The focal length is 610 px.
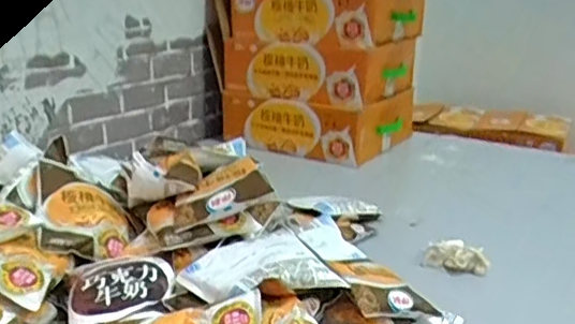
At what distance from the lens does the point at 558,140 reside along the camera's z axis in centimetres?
165.3

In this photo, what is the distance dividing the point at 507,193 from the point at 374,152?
0.26 metres

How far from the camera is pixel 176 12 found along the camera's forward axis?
1128 millimetres

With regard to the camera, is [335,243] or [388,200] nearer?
[335,243]

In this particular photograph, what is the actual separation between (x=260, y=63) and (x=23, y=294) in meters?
0.73

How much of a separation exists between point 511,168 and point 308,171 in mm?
376

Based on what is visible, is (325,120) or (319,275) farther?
(325,120)

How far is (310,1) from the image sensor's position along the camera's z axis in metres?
1.09

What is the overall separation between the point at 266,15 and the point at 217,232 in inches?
25.70

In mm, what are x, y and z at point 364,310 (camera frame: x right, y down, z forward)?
(66, 128, 522)

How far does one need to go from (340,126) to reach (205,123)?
12.31 inches

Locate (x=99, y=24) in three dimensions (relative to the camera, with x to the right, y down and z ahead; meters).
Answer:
(-0.302, -0.221, 0.976)

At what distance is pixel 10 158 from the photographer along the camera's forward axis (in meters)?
0.70

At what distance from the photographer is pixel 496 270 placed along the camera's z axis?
1323 millimetres

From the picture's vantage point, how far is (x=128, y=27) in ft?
3.37

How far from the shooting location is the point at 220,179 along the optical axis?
1.997 ft

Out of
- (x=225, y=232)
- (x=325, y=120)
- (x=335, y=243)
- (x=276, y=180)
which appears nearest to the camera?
(x=225, y=232)

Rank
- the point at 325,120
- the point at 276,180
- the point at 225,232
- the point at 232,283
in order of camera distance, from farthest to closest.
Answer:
the point at 276,180
the point at 325,120
the point at 225,232
the point at 232,283

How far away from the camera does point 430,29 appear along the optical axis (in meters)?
2.24

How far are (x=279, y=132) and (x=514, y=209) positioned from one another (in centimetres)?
48.5

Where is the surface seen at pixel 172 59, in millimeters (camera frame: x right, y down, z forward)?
(-216, -192, 1140)

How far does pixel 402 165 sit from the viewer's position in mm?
1214

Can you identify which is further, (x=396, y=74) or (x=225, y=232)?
(x=396, y=74)
